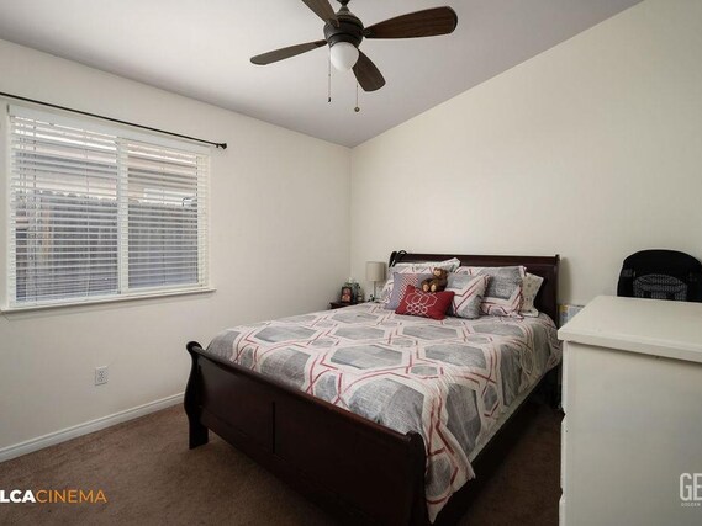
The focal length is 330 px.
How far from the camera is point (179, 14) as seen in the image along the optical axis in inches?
75.3

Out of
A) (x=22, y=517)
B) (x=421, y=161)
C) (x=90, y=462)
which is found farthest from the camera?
(x=421, y=161)

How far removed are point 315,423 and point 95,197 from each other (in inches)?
88.6

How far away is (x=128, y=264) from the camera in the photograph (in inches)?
100

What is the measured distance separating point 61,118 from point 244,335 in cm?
192

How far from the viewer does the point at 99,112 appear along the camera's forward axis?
2357 millimetres

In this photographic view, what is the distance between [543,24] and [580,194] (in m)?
1.25

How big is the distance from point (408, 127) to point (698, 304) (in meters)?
3.05

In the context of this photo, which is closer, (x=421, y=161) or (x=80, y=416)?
(x=80, y=416)

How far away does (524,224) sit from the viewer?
2845mm

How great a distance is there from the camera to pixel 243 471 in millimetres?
1874

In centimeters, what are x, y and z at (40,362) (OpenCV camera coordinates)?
(-201, 65, 216)

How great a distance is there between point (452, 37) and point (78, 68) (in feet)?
8.48

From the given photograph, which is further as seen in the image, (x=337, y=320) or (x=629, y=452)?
(x=337, y=320)

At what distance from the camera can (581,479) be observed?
750 millimetres

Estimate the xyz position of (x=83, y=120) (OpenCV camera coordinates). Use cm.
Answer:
(-184, -98, 229)

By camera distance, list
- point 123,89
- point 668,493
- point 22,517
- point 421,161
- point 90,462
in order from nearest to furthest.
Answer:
point 668,493, point 22,517, point 90,462, point 123,89, point 421,161

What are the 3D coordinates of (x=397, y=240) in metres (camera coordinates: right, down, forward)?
(0.55, -0.26, 3.81)

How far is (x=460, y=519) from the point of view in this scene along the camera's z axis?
1.49 meters

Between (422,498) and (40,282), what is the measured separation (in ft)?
8.51

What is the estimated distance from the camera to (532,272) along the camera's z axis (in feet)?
8.90

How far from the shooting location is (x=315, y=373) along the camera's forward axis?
58.6 inches
